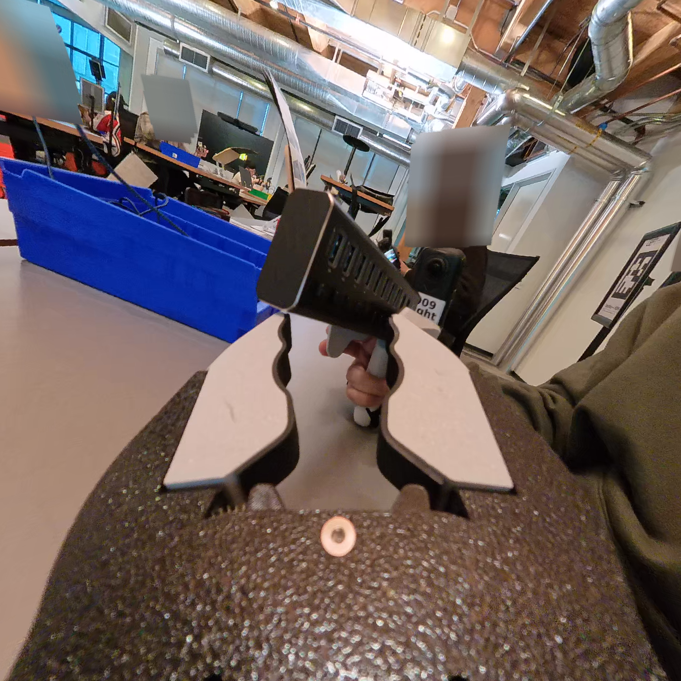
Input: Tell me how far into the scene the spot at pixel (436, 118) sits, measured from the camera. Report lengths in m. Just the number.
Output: 4.351
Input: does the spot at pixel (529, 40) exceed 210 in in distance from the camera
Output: No.
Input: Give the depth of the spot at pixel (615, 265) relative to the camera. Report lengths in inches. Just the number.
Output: 113.2
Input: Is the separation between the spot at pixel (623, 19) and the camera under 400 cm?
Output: Yes.
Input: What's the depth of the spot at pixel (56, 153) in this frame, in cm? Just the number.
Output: 401.9
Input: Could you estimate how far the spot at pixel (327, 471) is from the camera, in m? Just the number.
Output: 0.227
